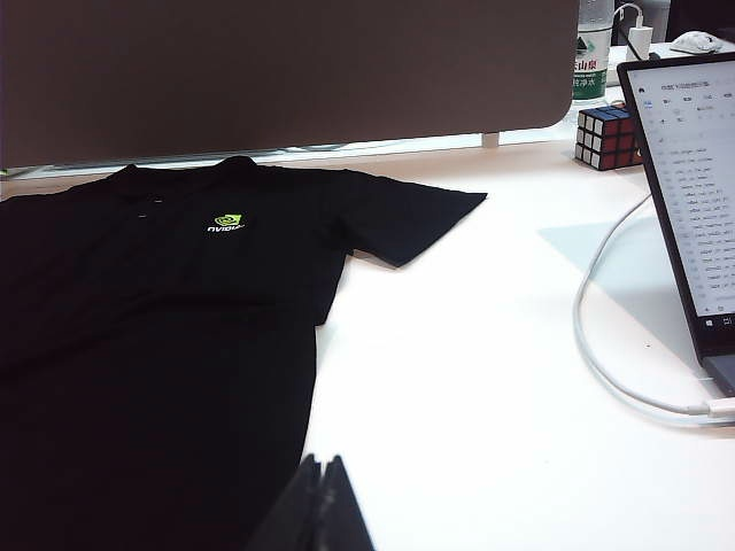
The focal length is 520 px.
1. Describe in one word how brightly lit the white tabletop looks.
overexposed
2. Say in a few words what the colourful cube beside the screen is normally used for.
solving as a puzzle
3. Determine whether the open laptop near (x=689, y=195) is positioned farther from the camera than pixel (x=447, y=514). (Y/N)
Y.
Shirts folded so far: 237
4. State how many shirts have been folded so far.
So far, 237 shirts have been folded.
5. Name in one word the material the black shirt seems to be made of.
fabric
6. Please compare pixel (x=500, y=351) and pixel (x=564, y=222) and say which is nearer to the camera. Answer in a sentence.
Weighing pixel (x=500, y=351) against pixel (x=564, y=222) for camera distance, the nearer is pixel (x=500, y=351).
